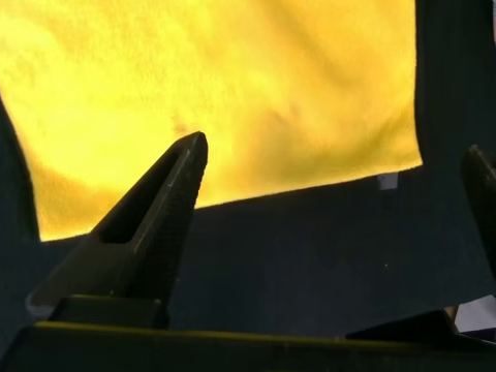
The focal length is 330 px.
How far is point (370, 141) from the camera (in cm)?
26.3
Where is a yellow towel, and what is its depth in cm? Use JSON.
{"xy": [225, 84], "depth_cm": 22.4}
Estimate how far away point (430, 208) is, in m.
0.312
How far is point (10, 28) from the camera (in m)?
0.188
